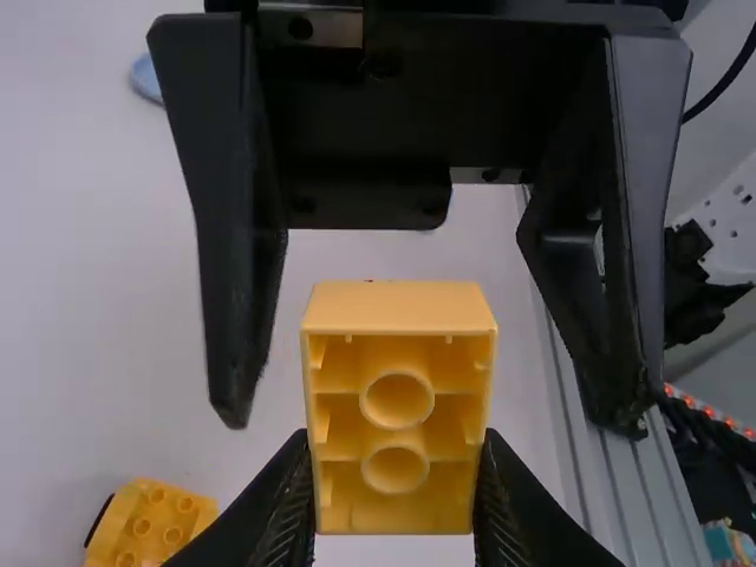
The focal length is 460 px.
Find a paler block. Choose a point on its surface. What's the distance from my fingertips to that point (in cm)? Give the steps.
Where the fingertips would meet: at (390, 455), depth: about 9.5 cm
Paler block: at (399, 353), depth: about 7.7 cm
Ahead = object depth - fingertip depth = 7.7 - 9.5 = -1.8 cm
Right of the fingertips: about 0.1 cm
Down from the fingertips: about -2.3 cm
Distance = sqrt(ahead^2 + right^2 + down^2) = sqrt((-1.8)^2 + 0.1^2 + (-2.3)^2) = 2.9 cm
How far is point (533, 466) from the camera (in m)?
0.403
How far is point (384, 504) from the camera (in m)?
0.088
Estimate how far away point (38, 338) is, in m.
0.291
